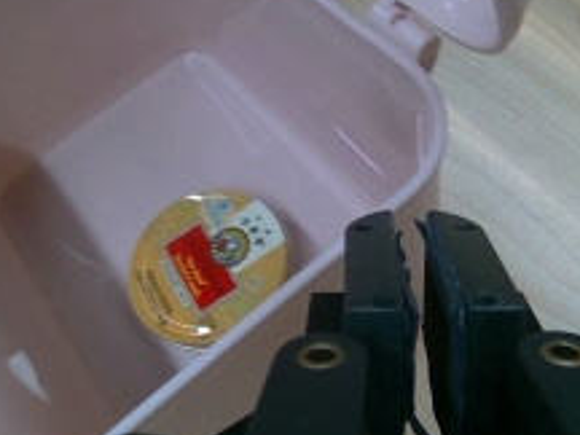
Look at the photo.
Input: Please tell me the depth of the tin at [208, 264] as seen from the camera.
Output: The tin at [208, 264] sits about 253 millimetres away.
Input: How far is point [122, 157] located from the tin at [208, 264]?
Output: That's roughly 93 millimetres.
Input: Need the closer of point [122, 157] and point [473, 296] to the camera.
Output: I'd say point [473, 296].
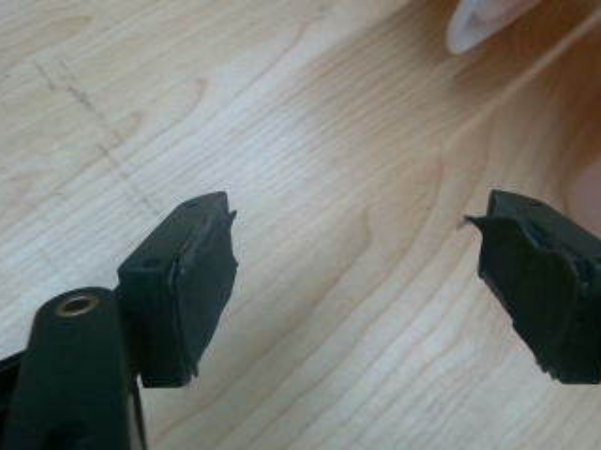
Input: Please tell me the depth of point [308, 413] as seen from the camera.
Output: Point [308, 413] sits about 149 millimetres away.
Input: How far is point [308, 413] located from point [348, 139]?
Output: That's roughly 120 millimetres.
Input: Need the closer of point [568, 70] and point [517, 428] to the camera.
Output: I'd say point [517, 428].
